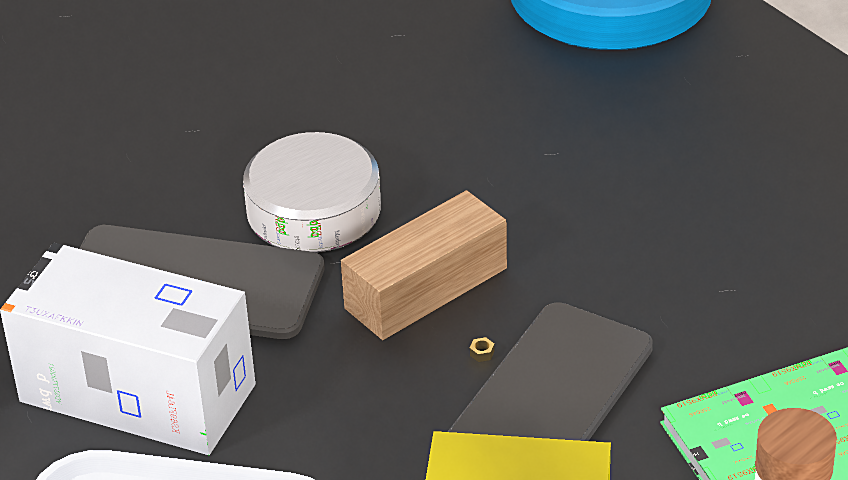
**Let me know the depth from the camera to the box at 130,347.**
Roughly 1.25m.

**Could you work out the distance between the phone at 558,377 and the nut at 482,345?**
Approximately 0.06m.

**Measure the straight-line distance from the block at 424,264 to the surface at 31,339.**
Looks like 0.23m.

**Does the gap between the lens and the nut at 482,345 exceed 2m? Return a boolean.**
False

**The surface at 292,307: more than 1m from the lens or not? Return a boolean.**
True

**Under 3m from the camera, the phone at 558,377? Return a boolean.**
True

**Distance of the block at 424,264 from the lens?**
Roughly 1.34m.

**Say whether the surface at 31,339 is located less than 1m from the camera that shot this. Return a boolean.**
False

